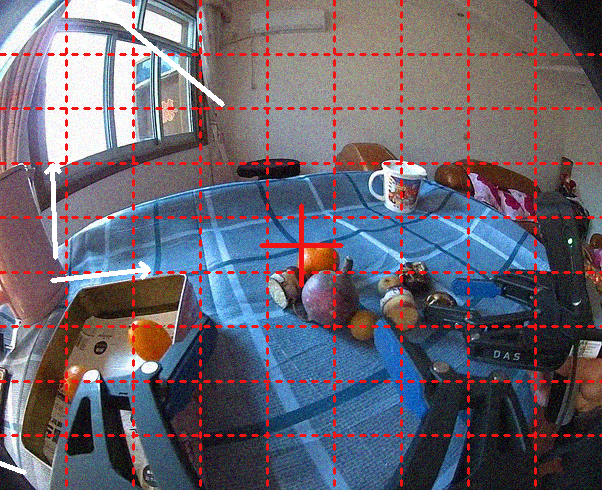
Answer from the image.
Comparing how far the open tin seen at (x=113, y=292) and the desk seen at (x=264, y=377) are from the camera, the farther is the open tin.
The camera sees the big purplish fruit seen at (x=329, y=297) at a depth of 18 centimeters.
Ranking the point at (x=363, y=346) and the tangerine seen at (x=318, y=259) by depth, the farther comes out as the tangerine seen at (x=318, y=259).
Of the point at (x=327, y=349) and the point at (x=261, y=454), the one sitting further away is the point at (x=327, y=349).
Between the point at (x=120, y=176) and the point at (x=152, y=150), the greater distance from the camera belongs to the point at (x=152, y=150).
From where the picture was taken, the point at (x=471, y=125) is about 182 centimeters away.
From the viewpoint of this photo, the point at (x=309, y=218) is 42 centimeters away.
